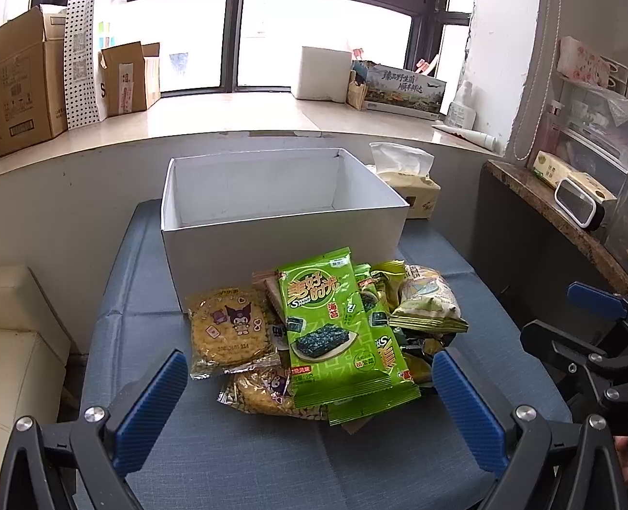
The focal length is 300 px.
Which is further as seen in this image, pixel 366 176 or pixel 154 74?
pixel 154 74

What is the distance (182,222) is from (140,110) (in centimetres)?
48.4

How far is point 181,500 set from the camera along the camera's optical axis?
6.57 inches

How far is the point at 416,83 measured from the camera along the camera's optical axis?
0.801 metres

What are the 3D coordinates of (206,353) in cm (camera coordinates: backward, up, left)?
(-24.9, -9.0, 9.9)

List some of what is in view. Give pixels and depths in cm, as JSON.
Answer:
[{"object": "green seaweed pack", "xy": [337, 331], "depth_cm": 24.6}, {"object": "open white box", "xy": [279, 239], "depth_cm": 31.1}, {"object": "white-green chip bag", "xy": [429, 304], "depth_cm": 26.1}]

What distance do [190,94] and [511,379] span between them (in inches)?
44.86

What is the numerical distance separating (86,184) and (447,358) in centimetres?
65.1

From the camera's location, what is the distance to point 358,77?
78.9 cm

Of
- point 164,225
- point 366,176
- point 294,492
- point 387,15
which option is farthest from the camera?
point 387,15

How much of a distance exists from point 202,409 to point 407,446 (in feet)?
0.661

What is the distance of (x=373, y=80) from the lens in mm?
771

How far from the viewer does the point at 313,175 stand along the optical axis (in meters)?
0.502

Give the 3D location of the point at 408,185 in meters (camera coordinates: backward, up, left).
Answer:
(-0.516, 0.129, -0.174)

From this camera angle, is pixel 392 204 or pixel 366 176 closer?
pixel 392 204

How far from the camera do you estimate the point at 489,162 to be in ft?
2.186

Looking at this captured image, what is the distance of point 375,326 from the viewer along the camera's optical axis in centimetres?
25.6

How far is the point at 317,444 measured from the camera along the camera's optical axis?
0.231 metres
